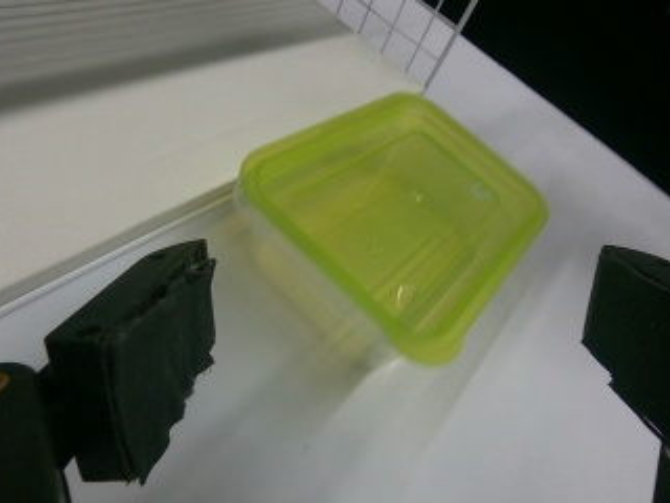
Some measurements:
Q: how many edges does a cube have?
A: 12 edges
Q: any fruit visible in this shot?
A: No, there's no fruit in view.
Q: Tell me how far into the scene the container at (390, 214) sits, measured from the camera.
A: Approx. 10.5 inches
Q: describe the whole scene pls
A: A clear plastic box with a translucent yellow-green lid sits on a white surface, between two dark gripper fingers. Behind it is a pale, flat-topped object, with part of a white wire grid at the top. The upper right corner is black.
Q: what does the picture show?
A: A gripper's view of a lidded see-through plastic box with a lime-coloured top on a white surface.
Q: In this image, is pixel (526, 382) over 6 inches away from the camera?
A: Yes
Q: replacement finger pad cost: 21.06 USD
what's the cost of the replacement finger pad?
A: 21.06 USD
